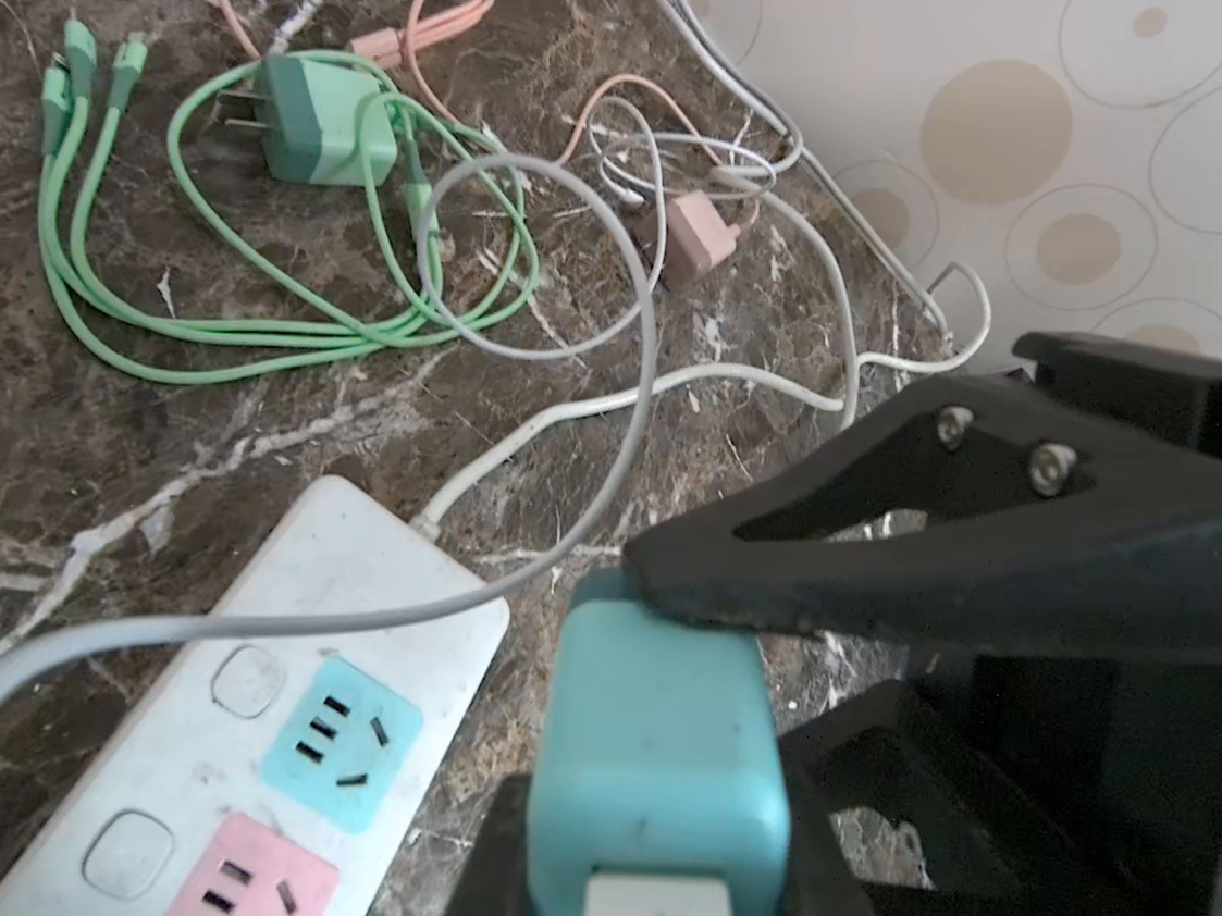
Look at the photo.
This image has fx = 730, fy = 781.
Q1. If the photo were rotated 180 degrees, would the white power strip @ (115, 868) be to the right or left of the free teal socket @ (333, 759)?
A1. right

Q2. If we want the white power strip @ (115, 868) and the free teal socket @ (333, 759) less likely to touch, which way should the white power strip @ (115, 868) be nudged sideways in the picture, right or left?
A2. left

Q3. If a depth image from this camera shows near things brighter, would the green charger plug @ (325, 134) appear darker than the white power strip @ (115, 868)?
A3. yes

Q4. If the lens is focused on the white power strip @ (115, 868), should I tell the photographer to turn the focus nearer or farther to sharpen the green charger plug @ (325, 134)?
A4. farther

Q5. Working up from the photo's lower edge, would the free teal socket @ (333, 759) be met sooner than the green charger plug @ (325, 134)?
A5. yes

